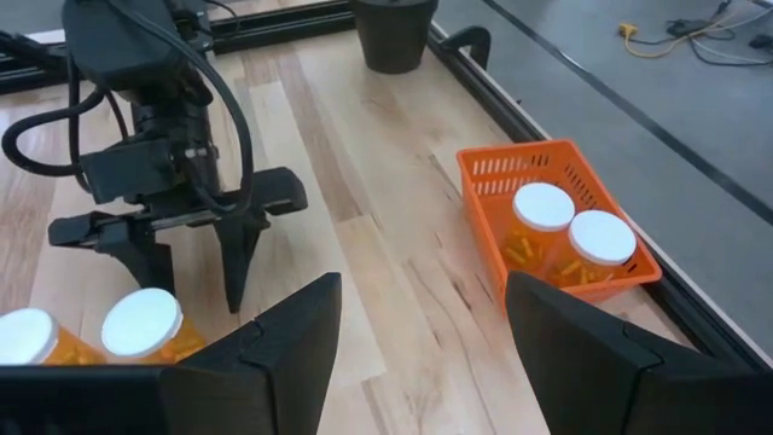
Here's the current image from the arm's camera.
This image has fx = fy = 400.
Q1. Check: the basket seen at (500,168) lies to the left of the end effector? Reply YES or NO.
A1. NO

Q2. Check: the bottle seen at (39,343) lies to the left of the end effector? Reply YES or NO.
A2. YES

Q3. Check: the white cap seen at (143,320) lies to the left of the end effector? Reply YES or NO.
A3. YES

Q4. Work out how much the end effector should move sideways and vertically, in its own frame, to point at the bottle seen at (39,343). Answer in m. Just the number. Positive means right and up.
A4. (-0.221, -0.097)

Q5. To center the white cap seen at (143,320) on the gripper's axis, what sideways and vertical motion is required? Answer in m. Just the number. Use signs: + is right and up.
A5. (-0.164, -0.089)

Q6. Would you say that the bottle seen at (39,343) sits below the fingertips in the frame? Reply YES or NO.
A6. YES

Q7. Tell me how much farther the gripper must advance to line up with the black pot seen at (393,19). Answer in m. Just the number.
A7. 0.428

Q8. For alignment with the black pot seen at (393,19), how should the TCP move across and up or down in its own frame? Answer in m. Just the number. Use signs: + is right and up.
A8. (-0.005, 0.115)

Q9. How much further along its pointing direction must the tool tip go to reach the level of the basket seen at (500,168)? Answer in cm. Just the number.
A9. 27.1

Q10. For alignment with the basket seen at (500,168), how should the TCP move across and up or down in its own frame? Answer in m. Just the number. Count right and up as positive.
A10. (0.096, -0.030)

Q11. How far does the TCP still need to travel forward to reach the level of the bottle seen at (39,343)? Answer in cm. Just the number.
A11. 9.8

